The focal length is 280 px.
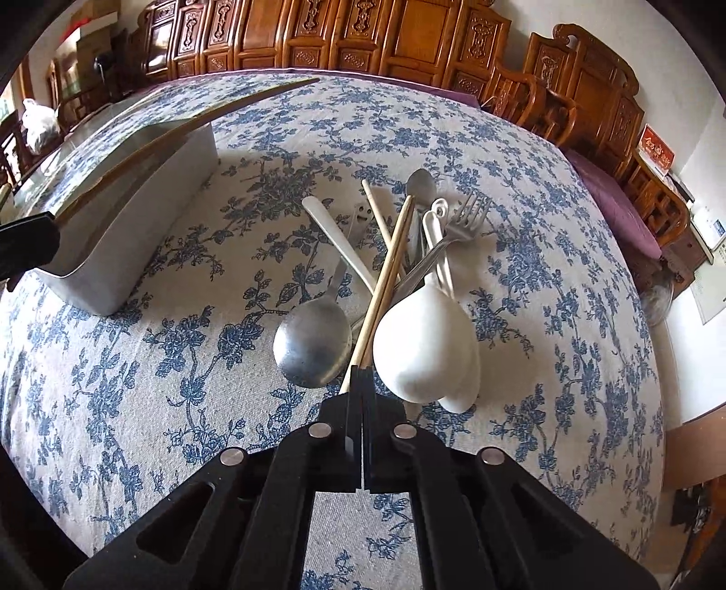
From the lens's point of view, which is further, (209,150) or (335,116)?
(335,116)

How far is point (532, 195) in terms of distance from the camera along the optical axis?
0.953ft

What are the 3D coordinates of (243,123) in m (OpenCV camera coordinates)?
(-0.162, -0.250, 0.297)

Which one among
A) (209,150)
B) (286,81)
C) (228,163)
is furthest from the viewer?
(286,81)

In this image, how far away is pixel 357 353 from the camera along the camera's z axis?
0.157 m

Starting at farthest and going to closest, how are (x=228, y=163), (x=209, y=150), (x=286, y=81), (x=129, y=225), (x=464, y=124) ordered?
(x=286, y=81) > (x=464, y=124) > (x=228, y=163) > (x=209, y=150) > (x=129, y=225)

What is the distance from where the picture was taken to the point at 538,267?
221 mm

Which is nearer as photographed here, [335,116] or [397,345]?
[397,345]

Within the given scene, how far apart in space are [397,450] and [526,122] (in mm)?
769

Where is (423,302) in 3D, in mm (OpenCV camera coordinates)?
(34, -2, 150)

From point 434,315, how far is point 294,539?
123mm

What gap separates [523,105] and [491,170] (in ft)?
1.777

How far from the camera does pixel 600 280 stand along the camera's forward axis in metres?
0.234

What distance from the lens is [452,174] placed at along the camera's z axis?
0.904 feet

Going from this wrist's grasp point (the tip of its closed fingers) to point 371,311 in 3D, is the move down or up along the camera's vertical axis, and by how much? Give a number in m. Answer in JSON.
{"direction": "up", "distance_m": 0.034}

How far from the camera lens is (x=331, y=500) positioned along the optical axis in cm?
11.8

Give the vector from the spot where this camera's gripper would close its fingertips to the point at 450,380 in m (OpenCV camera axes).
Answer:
(0.045, 0.002, 0.008)

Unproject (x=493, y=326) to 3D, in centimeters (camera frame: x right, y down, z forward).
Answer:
(9.4, 1.5, 18.3)

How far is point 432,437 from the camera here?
7.7cm

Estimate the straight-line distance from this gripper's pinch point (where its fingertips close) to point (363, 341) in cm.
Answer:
3.4

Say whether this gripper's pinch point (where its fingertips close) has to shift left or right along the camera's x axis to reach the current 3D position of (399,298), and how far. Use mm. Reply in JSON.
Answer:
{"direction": "right", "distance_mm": 23}

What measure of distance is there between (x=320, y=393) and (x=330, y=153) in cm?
24.3

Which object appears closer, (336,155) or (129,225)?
(129,225)

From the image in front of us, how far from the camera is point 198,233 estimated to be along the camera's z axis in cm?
19.2

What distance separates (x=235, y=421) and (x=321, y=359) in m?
0.060

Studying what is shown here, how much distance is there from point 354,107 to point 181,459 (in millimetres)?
465

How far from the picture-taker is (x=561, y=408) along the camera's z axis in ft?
0.507
